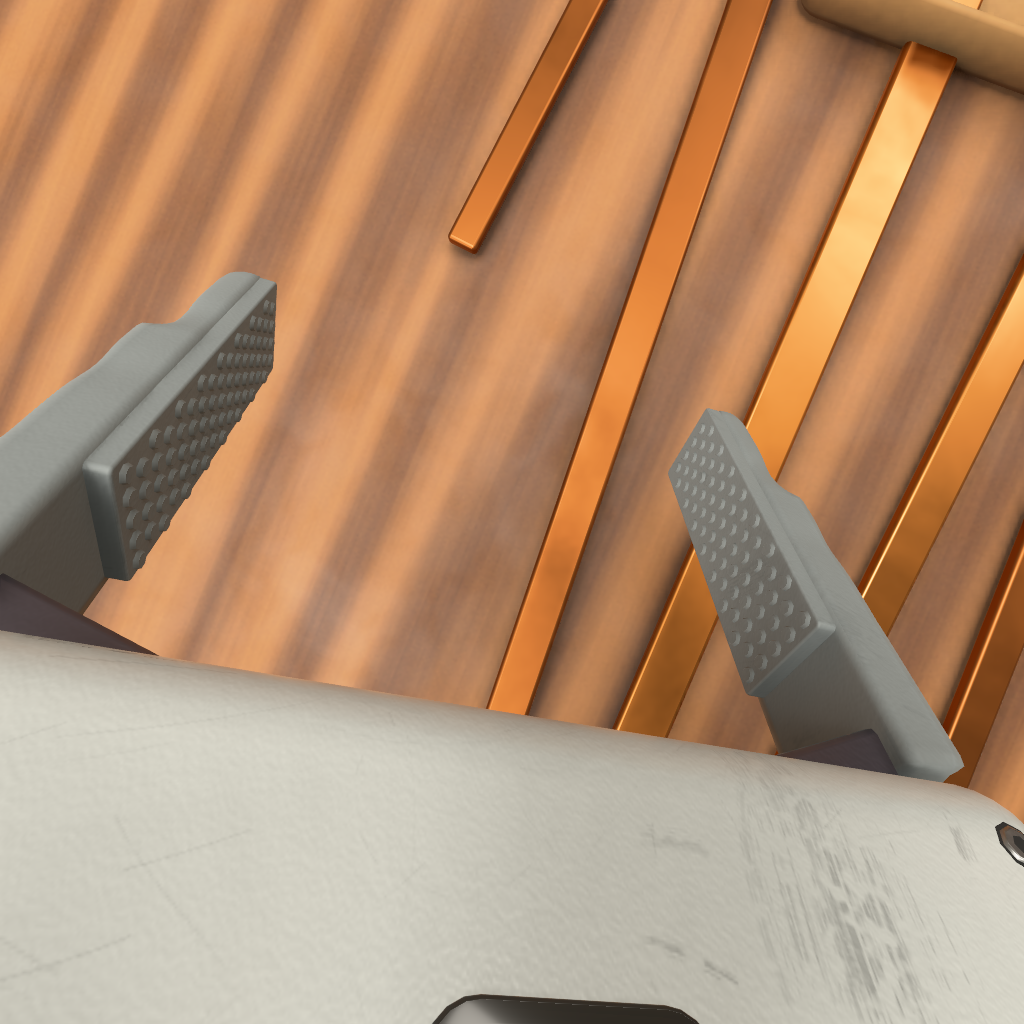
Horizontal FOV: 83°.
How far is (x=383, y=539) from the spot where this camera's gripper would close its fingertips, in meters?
0.129

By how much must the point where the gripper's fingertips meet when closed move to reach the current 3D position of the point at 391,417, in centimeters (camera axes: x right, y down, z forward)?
(-4.9, -1.1, 11.0)

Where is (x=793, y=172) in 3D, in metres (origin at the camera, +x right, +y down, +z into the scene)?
(0.120, -0.144, 0.245)

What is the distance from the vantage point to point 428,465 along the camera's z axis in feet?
0.829

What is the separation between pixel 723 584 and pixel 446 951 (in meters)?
0.099

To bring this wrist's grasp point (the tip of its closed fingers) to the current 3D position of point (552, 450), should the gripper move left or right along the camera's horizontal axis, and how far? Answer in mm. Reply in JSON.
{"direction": "right", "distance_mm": 22}

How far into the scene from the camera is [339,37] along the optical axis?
0.255 metres

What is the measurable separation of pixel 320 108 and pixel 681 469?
23.5 cm

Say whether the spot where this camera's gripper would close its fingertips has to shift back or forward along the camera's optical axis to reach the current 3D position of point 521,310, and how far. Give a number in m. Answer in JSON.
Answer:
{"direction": "forward", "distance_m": 0.108}

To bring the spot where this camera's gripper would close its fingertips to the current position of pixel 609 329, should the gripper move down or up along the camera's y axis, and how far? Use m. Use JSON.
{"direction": "up", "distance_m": 0.048}

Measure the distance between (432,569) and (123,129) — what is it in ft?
0.792

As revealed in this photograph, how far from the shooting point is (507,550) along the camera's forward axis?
251mm

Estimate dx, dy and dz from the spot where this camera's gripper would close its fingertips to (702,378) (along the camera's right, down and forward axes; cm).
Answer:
(8.6, -2.7, 10.4)

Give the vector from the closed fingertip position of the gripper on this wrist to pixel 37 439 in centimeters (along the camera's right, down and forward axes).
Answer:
(-5.5, 2.1, -7.1)

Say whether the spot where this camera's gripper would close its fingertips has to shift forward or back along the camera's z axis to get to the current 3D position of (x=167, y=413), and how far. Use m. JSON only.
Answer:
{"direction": "back", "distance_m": 0.057}

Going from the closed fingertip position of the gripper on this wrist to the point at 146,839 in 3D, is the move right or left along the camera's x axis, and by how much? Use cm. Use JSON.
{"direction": "left", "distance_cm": 1.8}

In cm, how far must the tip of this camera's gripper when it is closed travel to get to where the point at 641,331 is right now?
12.2

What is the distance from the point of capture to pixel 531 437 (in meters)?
0.250

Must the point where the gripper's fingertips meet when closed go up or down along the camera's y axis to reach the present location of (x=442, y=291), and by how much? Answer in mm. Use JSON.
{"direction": "up", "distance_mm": 66}

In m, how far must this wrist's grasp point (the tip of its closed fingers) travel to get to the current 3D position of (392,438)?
0.121
